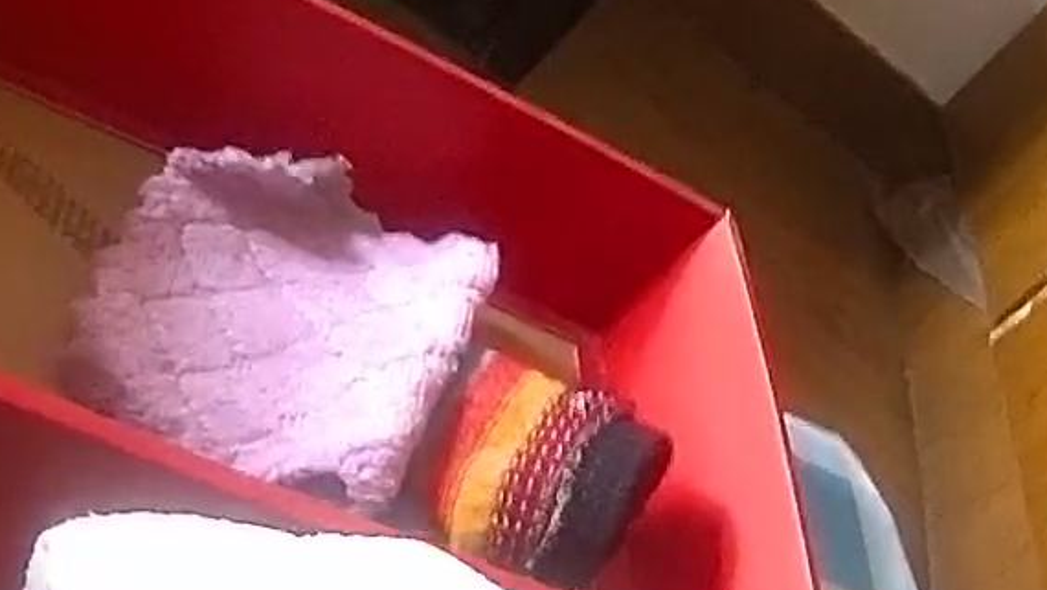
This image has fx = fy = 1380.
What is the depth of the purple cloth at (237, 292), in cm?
36.8
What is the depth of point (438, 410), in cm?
36.0
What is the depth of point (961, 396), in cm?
108.9
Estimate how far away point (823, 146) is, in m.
1.413
